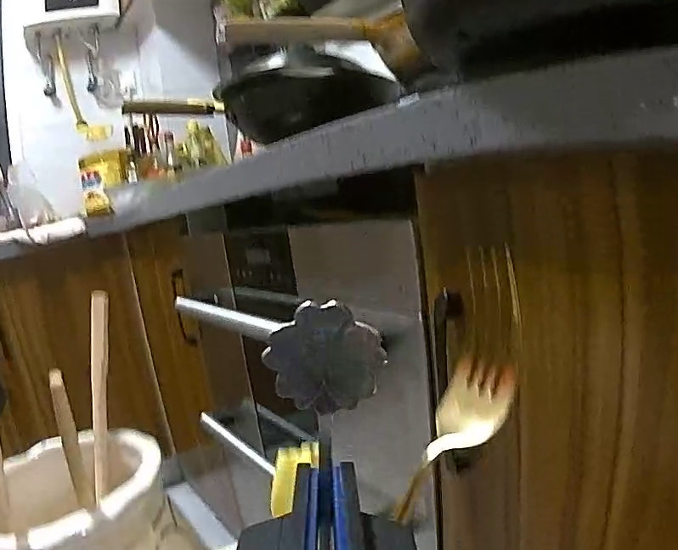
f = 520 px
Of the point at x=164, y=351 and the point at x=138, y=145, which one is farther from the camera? The point at x=138, y=145.
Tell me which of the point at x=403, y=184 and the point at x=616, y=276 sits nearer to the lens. The point at x=616, y=276.
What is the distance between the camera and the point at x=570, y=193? 11.3 inches.
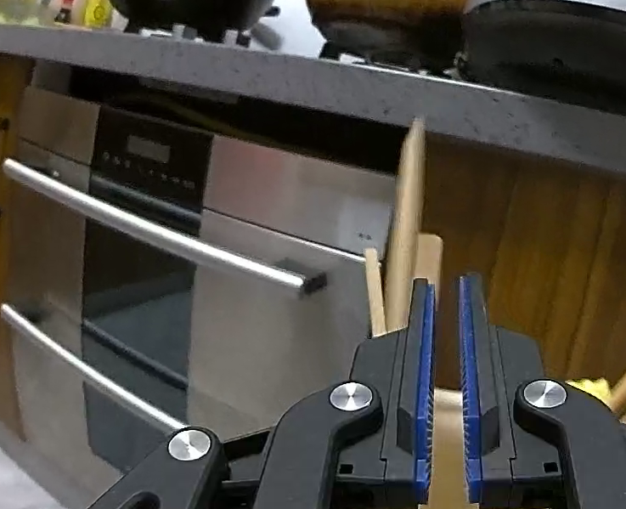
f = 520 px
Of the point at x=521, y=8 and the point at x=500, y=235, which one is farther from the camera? The point at x=500, y=235.
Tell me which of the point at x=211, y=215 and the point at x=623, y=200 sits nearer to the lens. The point at x=623, y=200.
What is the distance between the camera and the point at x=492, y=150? 15.6 inches.
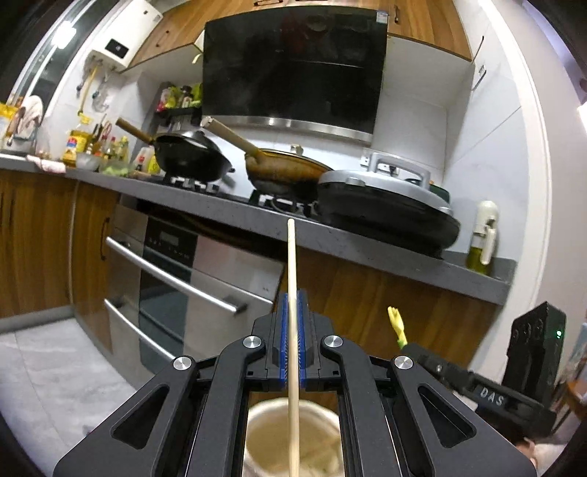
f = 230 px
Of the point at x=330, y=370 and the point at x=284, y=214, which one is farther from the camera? The point at x=284, y=214.
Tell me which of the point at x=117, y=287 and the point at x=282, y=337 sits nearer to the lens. The point at x=282, y=337.
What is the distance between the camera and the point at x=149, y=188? 18.1 inches.
